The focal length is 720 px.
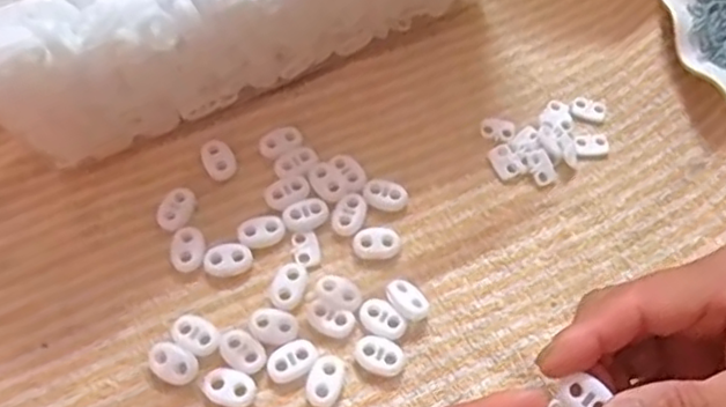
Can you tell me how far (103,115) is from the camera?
12.71 inches

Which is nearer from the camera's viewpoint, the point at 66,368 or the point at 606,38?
the point at 66,368

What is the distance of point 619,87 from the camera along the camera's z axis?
0.397 m

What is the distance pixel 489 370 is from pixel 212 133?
0.181 m

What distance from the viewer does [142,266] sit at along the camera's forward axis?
0.341 metres

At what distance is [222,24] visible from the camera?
314 mm

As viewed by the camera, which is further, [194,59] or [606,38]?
[606,38]

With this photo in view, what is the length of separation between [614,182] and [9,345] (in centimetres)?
30.0

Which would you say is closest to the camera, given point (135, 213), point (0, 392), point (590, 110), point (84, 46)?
point (84, 46)

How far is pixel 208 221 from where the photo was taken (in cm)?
34.9

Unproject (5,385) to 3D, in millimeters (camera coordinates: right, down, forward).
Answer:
(-154, 78, 315)

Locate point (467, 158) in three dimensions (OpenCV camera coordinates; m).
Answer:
(0.055, -0.023, 0.374)

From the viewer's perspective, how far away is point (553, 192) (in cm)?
36.4

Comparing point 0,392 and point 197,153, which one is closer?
point 0,392

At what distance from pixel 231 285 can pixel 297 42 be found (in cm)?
12.2

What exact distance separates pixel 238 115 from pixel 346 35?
0.229 ft

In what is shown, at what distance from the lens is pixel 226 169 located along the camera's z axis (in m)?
0.362

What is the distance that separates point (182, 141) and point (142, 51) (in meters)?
0.075

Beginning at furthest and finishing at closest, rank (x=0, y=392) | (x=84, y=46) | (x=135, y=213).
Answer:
1. (x=135, y=213)
2. (x=0, y=392)
3. (x=84, y=46)

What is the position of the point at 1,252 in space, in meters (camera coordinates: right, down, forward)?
(-0.170, 0.023, 0.343)

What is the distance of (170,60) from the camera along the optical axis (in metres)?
0.315

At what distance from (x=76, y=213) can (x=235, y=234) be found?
3.07 inches

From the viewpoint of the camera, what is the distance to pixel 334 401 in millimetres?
309
